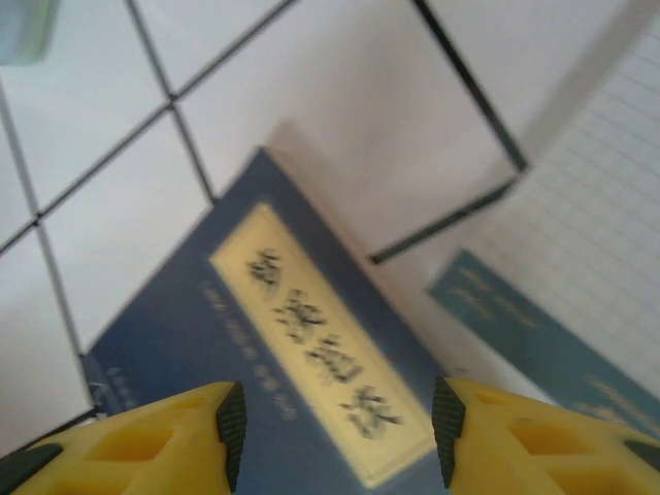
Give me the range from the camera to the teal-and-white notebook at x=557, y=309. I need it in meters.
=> Approx. 0.099 meters.
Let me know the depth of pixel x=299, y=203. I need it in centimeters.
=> Approx. 13.2 centimeters.
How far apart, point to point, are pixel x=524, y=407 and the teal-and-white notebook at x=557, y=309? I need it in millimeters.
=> Approx. 36 millimeters.
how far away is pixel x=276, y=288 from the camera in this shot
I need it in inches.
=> Approx. 5.3 inches.
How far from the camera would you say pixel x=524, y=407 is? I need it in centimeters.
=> Approx. 7.3 centimeters.
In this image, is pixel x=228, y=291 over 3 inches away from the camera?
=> Yes.
